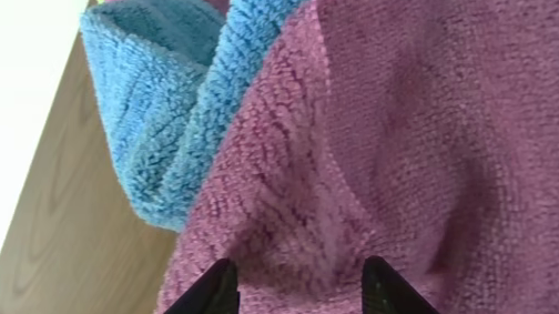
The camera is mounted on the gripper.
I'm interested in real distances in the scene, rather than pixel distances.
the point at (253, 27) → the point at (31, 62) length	44 centimetres
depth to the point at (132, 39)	13 centimetres
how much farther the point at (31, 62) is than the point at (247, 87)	33 centimetres
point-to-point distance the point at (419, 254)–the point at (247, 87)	7 centimetres
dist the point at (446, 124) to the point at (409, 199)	2 centimetres
